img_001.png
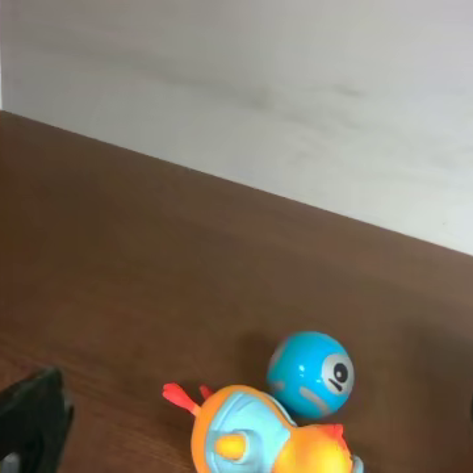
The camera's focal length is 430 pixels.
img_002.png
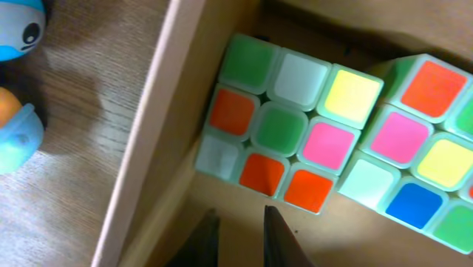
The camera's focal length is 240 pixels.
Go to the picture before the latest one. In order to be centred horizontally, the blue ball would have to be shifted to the left.
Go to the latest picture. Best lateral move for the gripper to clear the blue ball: right.
